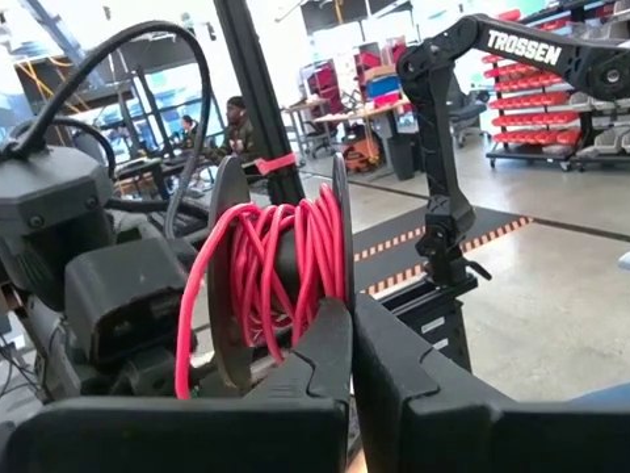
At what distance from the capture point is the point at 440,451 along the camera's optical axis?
0.167 ft

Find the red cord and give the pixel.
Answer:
[271, 284]

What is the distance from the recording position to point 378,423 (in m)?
0.077

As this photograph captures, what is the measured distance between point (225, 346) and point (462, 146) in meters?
5.716

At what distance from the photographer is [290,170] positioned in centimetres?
59.5

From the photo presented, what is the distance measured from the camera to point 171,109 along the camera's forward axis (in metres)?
4.994

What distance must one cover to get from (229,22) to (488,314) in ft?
6.151

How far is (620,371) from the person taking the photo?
1.477m

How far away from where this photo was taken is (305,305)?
113mm

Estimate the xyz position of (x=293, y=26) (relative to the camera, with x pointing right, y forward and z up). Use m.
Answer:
(-0.287, 5.642, 2.773)

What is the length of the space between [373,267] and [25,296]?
270.0cm

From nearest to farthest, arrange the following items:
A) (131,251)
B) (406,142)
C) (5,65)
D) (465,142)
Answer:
(131,251)
(5,65)
(406,142)
(465,142)

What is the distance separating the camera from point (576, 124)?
3448 millimetres

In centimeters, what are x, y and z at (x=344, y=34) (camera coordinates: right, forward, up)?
(39.6, 572.0, 270.4)

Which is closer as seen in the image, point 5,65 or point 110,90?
point 5,65

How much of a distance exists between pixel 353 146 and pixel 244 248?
5747 mm

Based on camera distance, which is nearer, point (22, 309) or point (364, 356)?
point (364, 356)

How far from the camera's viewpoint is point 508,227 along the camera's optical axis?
2.881 m
